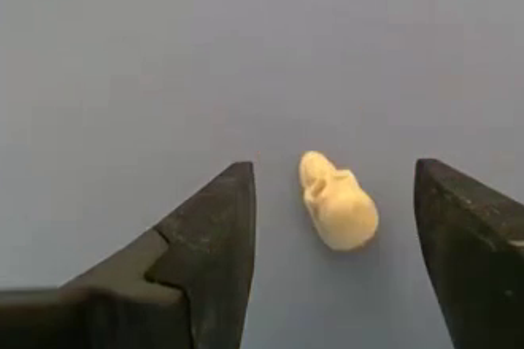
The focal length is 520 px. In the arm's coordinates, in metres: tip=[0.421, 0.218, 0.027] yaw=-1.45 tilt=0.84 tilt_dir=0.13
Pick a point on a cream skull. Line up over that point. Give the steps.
Cream skull: pixel (337, 202)
Going straight down, the gripper lands at: (331, 205)
Error right in the picture: about 0.002 m
Error up in the picture: about 0.001 m
Picture right, in the arm's axes = (cos(yaw), sin(yaw)) = (cos(-1.45), sin(-1.45)) = (0.121, -0.993)
Picture up, in the arm's axes = (-sin(yaw), cos(yaw)) = (0.993, 0.121)
Move = error right * picture right + error up * picture up = 0.002 * (0.121, -0.993) + 0.001 * (0.993, 0.121) = (0.001, -0.002) m
New position = tip + move = (0.421, 0.218) + (0.001, -0.002) = (0.422, 0.216) m
Distance to move = sqrt(0.001^2 + (-0.002)^2) = 0.002 m
Lined up before the move (within 0.02 m)? 0.002 < 0.02, so yes
